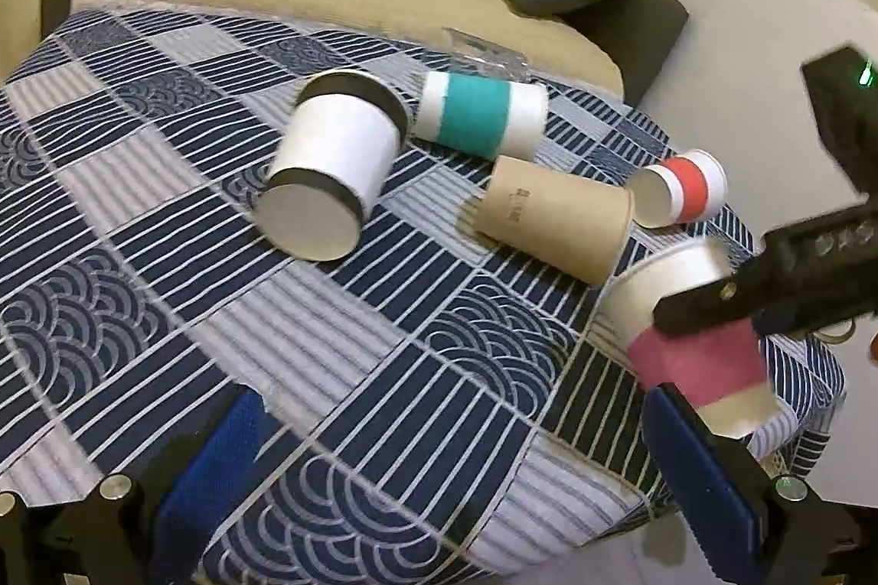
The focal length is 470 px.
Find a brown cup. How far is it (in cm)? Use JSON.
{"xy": [566, 220], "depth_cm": 26.9}
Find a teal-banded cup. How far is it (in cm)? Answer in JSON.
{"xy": [485, 117], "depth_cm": 33.1}
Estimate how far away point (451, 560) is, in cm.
16.2
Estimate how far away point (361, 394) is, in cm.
19.6
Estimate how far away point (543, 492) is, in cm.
19.2
